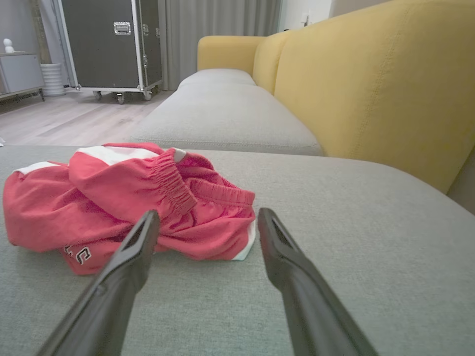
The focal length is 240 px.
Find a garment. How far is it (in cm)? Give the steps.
Position in the image: (76, 203)
Edge pixels: (5, 217), (254, 194)
Apparent span = √((254 − 5)² + (217 − 194)²) = 250 px
Physical span ≈ 21.4 cm
Distance = focal length × physical span ÷ apparent span = 240 × 21.4 ÷ 250 = 20.5 cm
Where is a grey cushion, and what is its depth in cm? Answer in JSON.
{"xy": [419, 268], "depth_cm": 22.2}
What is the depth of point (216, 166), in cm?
38.9
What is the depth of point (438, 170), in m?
0.58
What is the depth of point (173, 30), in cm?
318.7
